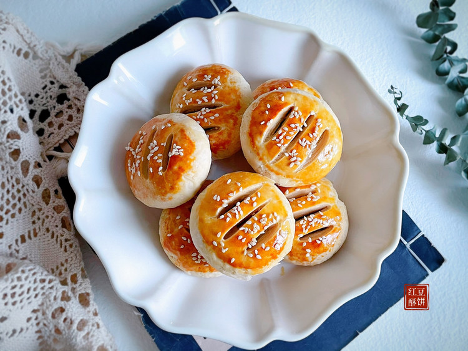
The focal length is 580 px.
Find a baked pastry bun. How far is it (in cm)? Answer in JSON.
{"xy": [242, 225], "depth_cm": 33.6}
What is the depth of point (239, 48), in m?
0.386
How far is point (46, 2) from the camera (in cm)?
40.9
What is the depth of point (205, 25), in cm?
37.2
